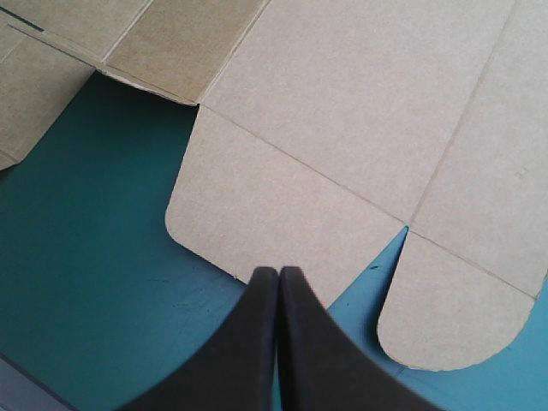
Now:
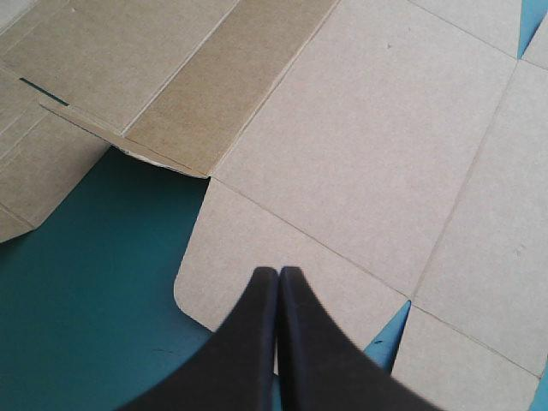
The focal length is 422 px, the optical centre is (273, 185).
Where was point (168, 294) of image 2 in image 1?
[160, 223]
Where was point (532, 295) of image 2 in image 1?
[532, 218]
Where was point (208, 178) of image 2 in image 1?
[197, 105]
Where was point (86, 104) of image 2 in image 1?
[62, 28]
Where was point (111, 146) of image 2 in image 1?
[95, 73]
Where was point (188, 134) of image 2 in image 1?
[174, 59]
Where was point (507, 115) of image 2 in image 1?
[516, 31]
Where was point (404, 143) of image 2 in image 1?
[405, 64]
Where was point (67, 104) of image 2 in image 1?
[42, 30]
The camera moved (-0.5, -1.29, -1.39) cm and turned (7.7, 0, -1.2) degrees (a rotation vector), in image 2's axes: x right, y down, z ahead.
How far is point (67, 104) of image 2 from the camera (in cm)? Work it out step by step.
Match in image 1: (42, 30)
Lens distortion: small
Corrected for the turn = (42, 30) rotated by (-7.7, 0, 1.2) degrees = (54, 87)
Shift in y = 87 − 104 = -17 px
Pixels from centre = 87 − 185 = -98 px
Depth = (focal length × move down − pixels from centre × move ahead) / shift = (422 × (-1.29) − (-98) × (-1.39)) / (-17) = (-544.38 − 136.22) / (-17) = -680.6 / (-17) = 40.0 cm
